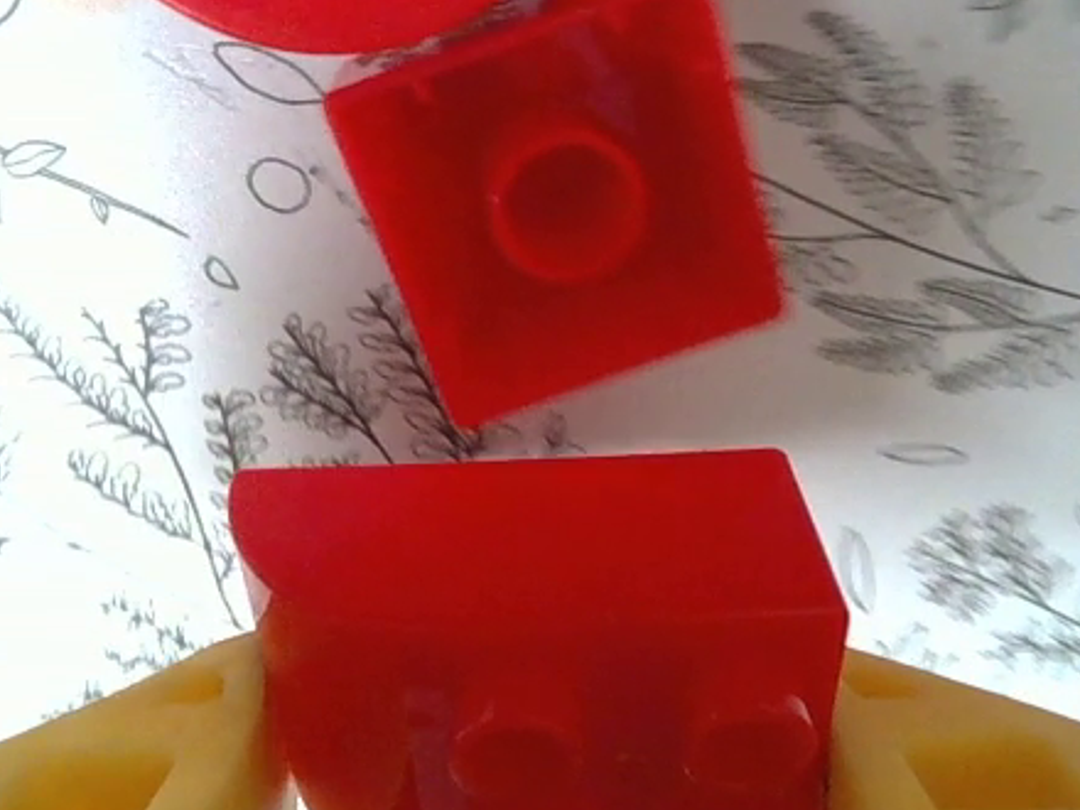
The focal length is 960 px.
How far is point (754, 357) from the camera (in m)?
0.11
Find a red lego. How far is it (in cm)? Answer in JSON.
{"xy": [543, 646], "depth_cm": 7.0}
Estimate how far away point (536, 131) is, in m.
0.08
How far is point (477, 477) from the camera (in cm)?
8.3
